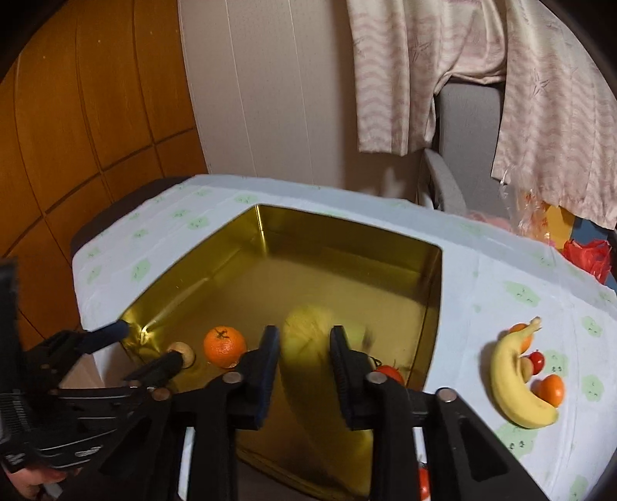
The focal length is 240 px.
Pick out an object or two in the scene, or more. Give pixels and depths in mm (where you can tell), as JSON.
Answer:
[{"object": "small red fruit", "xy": [538, 360]}, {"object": "mandarin", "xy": [225, 346], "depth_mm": 190}, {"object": "yellow banana", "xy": [309, 324], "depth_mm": 112}, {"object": "red tomato", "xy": [390, 374]}, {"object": "tray", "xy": [347, 239], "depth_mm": 313}]

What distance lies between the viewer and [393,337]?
0.727ft

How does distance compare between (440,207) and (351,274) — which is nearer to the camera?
(351,274)

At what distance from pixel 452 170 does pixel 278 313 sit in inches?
34.61

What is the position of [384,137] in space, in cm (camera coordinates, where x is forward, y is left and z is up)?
(86.2, -34.8, 56.6)

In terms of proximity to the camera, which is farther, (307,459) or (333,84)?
(333,84)

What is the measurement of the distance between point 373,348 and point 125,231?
2.103 ft

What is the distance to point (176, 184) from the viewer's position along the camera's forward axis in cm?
74.9

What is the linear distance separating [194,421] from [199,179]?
2.679 feet

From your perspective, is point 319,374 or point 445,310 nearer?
point 319,374

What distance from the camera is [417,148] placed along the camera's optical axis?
0.846 metres

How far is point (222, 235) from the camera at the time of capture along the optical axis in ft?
1.027

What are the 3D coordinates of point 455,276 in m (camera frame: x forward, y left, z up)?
(0.274, -0.207, -0.010)

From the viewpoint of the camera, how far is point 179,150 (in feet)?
4.144

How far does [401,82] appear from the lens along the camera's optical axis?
2.136 ft

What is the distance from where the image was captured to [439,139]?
2.351ft

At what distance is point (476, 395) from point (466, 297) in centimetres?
13.1

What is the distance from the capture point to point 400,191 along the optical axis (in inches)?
45.98
